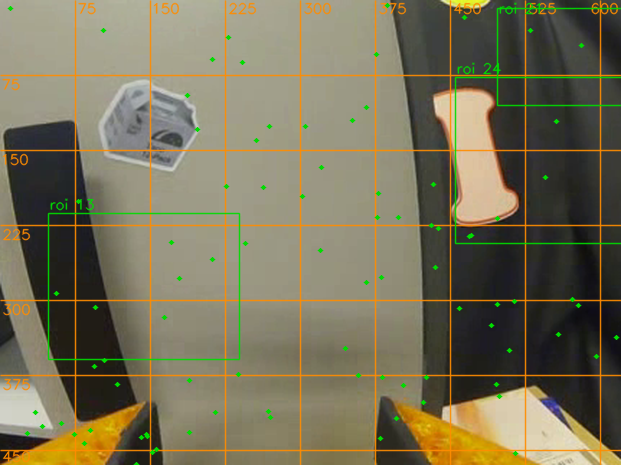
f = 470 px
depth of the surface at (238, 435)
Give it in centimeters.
28.8 cm
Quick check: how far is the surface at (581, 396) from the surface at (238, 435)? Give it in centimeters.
97.0 cm
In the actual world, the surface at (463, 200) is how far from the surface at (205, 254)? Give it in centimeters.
72.3 cm
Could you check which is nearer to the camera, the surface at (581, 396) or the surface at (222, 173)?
the surface at (222, 173)
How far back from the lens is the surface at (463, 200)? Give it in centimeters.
87.7 cm
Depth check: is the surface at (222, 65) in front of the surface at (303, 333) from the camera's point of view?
yep
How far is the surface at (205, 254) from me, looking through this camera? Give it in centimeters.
25.9 cm
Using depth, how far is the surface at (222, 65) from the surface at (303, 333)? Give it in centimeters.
19.2 cm
